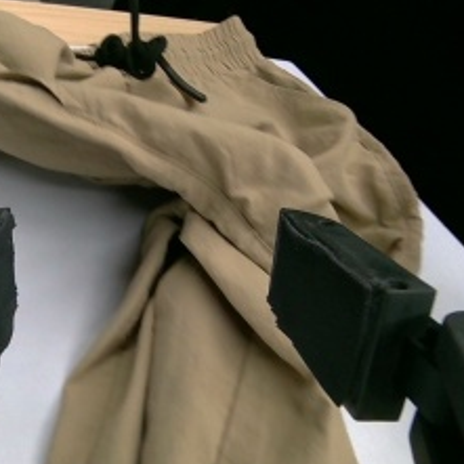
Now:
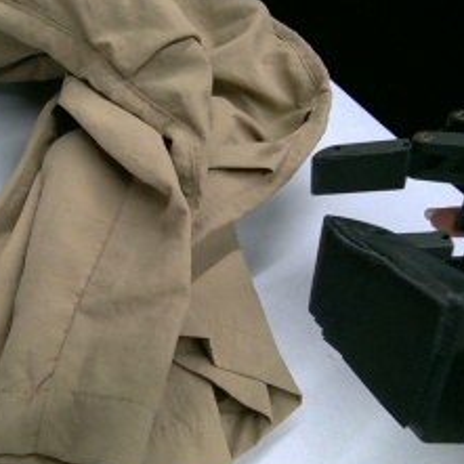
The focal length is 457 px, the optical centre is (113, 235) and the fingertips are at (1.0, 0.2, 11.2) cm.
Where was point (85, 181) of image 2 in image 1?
[209, 334]
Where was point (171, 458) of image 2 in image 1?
out of view
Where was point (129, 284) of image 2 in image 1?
out of view
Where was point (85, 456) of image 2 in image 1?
out of view
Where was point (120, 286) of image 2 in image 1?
out of view
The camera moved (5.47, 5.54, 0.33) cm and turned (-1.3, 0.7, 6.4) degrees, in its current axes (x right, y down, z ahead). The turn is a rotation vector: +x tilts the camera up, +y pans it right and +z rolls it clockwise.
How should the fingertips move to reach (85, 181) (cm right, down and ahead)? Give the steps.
In image 1: (209, 334)
Lens distortion: small
Corrected for the turn = (209, 334) rotated by (1.3, -0.7, -6.4) degrees = (213, 312)
Disparity in y = 312 - 181 = 131 px
Pixels from centre = 312 - 235 = 77 px
Depth = (focal length * move down - pixels from centre * move ahead) / disparity = (457 * 5.54 - 77 * 0.33) / 131 = (2531.78 - 25.41) / 131 = 2506.37 / 131 = 19.1 cm
Right of the camera = (x - centre x) * depth / focal length = (85 - 113) * 19.1 / 457 = -1.2 cm
Down from the camera = (y - centre y) * depth / focal length = (181 - 235) * 19.1 / 457 = -2.3 cm
Offset = (right, down, depth) - fingertips = (-1.2, -2.3, 19.1) - (1.0, 0.2, 11.2) = (-2.2, -2.5, 7.9) cm
Between the fingers? no
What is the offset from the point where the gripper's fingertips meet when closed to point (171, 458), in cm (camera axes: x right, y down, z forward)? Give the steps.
In image 1: out of view, so can't triangulate
Depth: about 17.5 cm
Right of the camera = (x - centre x) * depth / focal length = (171 - 113) * 17.5 / 457 = 2.2 cm
Down from the camera = (y - centre y) * depth / focal length = (458 - 235) * 17.5 / 457 = 8.5 cm
Offset = (right, down, depth) - fingertips = (2.2, 8.5, 17.5) - (1.0, 0.2, 11.2) = (1.2, 8.3, 6.3) cm
Between the fingers? no
